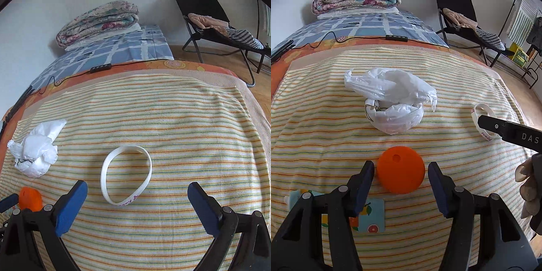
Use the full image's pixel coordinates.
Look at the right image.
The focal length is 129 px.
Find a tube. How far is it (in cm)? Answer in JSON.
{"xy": [370, 217], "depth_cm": 10.2}
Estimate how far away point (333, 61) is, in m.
0.19
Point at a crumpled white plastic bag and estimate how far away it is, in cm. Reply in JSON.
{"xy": [393, 102], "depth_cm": 12.2}
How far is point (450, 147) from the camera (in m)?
0.15
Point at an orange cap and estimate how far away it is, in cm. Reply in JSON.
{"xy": [400, 170], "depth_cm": 10.9}
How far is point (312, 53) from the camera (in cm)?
21.9
